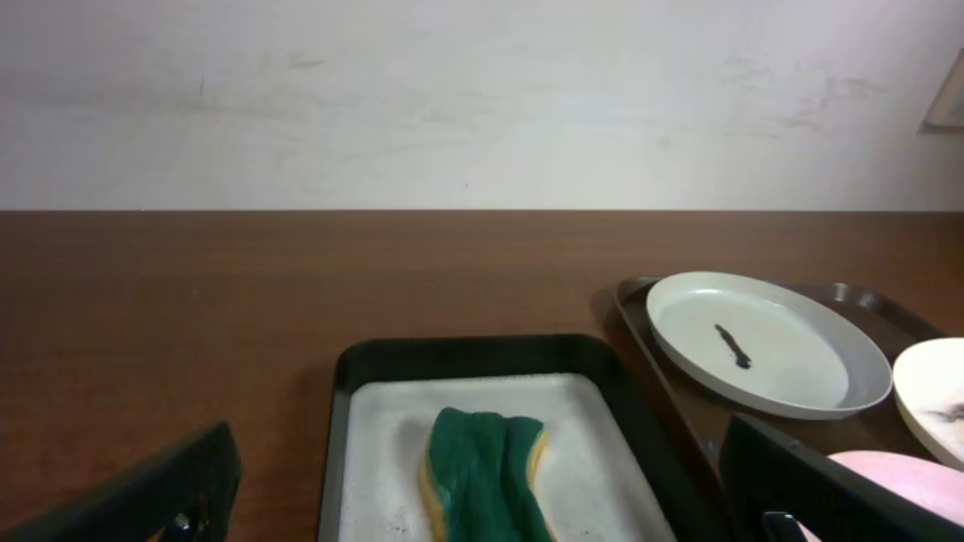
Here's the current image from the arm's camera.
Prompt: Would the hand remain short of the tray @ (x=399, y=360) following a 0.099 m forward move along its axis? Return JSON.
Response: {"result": true}

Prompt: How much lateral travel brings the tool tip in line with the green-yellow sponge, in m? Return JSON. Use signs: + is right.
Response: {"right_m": -0.004}

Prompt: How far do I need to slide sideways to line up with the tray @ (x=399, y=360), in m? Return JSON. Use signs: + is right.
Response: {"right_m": -0.058}

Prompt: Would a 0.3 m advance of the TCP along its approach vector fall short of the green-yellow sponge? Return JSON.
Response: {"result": false}

